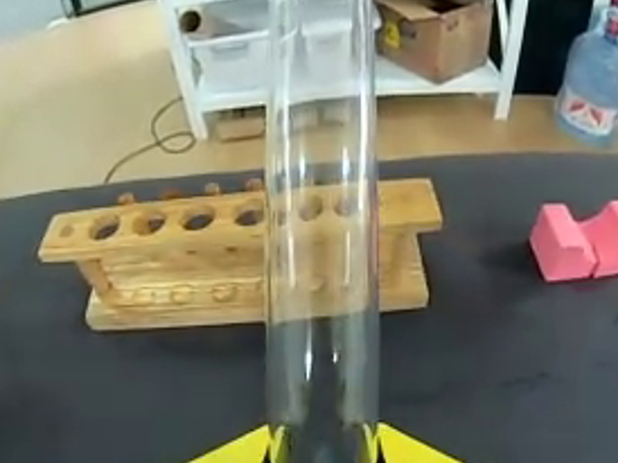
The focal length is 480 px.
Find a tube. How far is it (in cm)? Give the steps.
Location: (319, 102)
Edges: (269, 326), (377, 326)
Span in pixels = 377 - 269 = 108 px
True span ~ 2.3 cm
Depth = focal length * true span / span in pixels = 480 * 2.3 / 108 = 10.2 cm
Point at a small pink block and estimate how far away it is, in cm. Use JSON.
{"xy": [560, 245], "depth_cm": 29.9}
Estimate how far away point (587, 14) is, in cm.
146.5
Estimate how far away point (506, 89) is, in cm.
160.7
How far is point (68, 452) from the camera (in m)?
0.254
